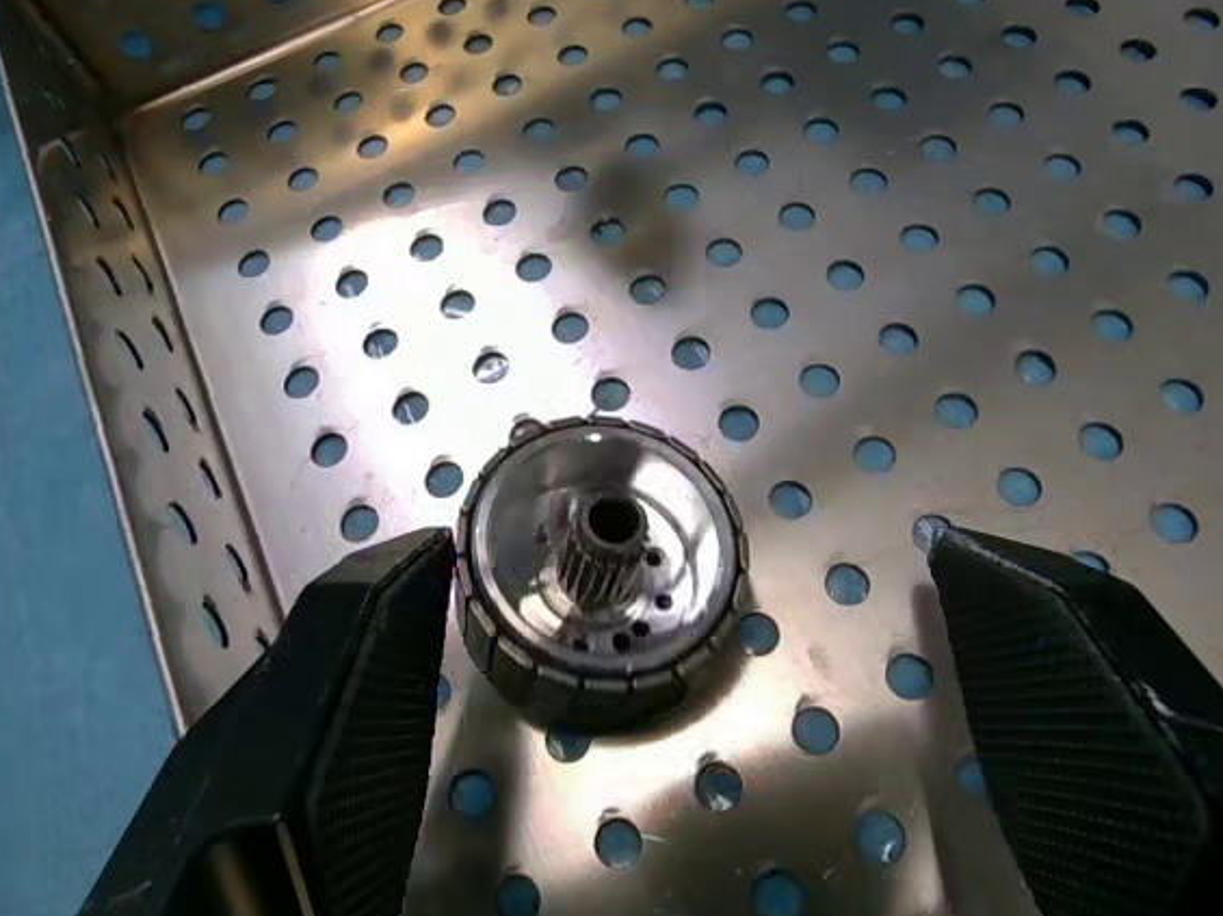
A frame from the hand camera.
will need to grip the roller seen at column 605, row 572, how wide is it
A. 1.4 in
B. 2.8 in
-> A
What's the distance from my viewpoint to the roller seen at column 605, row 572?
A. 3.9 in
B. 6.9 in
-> A
